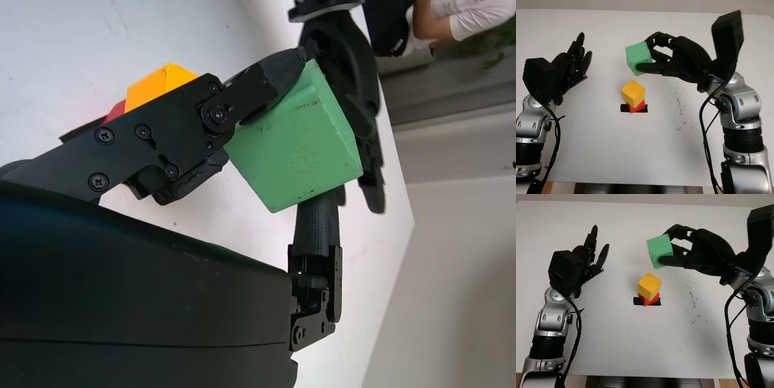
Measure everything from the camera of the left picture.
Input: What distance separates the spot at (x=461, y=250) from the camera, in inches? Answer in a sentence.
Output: Seen from the camera, the spot at (x=461, y=250) lies at a depth of 32.4 inches.
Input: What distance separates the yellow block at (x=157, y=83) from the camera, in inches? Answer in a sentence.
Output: Seen from the camera, the yellow block at (x=157, y=83) lies at a depth of 7.6 inches.
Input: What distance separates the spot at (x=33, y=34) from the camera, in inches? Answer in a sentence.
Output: Seen from the camera, the spot at (x=33, y=34) lies at a depth of 8.6 inches.
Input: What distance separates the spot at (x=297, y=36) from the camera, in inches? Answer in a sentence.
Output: Seen from the camera, the spot at (x=297, y=36) lies at a depth of 18.1 inches.
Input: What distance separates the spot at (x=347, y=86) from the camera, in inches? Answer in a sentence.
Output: Seen from the camera, the spot at (x=347, y=86) lies at a depth of 9.5 inches.
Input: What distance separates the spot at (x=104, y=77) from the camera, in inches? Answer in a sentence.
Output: Seen from the camera, the spot at (x=104, y=77) lies at a depth of 10.0 inches.
